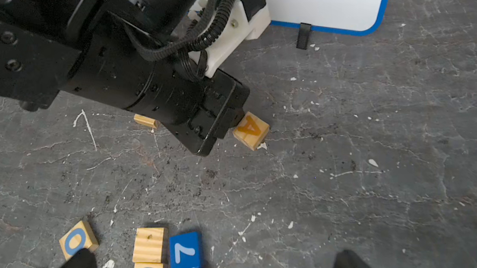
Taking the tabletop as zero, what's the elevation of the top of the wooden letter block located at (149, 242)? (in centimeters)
Approx. 1.5 cm.
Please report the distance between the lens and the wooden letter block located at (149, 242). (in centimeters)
Approx. 28.8 cm.
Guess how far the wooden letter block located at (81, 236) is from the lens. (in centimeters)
Approx. 30.6 cm.
